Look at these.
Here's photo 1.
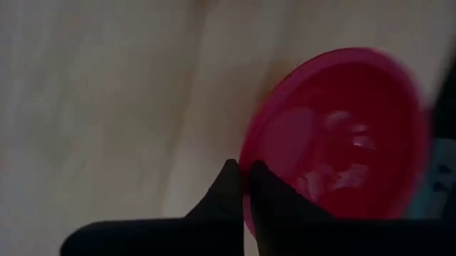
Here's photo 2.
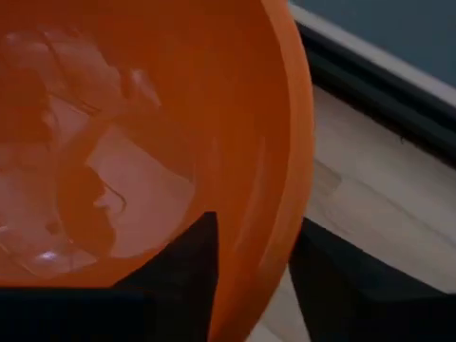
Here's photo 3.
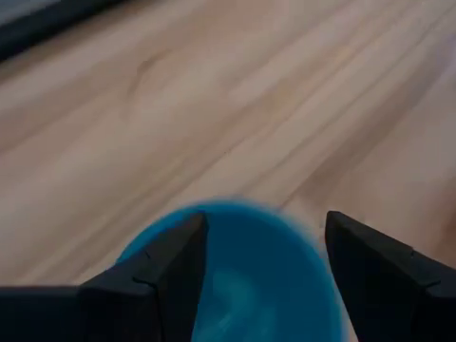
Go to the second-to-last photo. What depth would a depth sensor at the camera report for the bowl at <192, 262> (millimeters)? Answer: It's about 69 millimeters away.
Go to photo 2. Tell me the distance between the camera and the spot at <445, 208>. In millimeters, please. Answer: Around 166 millimeters.
